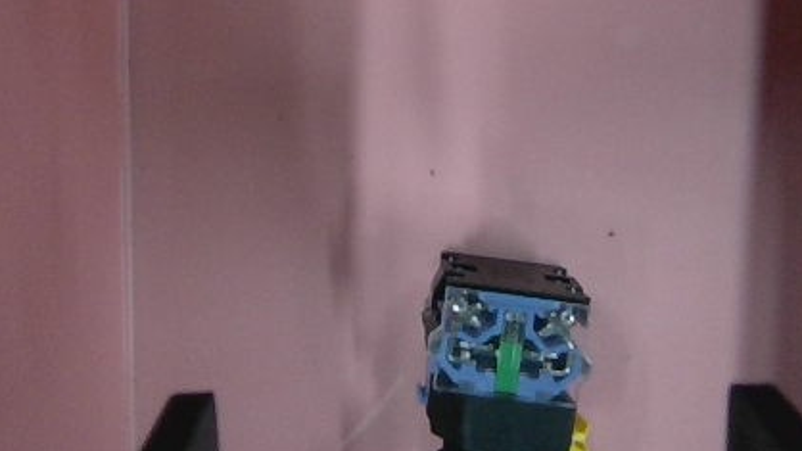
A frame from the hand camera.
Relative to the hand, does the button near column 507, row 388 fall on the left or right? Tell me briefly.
Hmm, right.
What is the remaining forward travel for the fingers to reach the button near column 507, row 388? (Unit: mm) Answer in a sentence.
I'd say 36mm.
